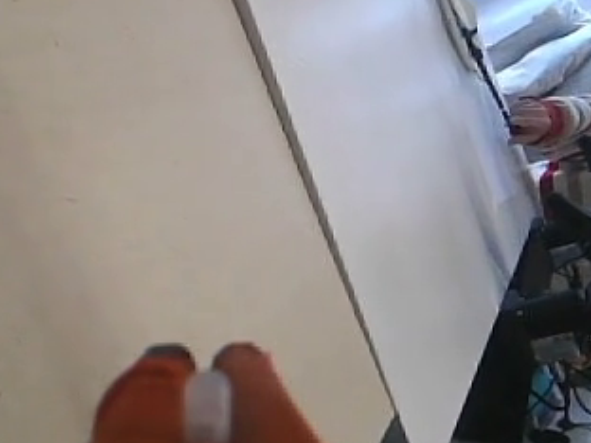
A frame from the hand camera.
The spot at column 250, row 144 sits 77.4 centimeters from the camera.
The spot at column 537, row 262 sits 192.2 centimeters from the camera.
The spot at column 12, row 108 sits 48.4 centimeters from the camera.
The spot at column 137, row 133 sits 60.2 centimeters from the camera.
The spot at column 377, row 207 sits 103.9 centimeters from the camera.
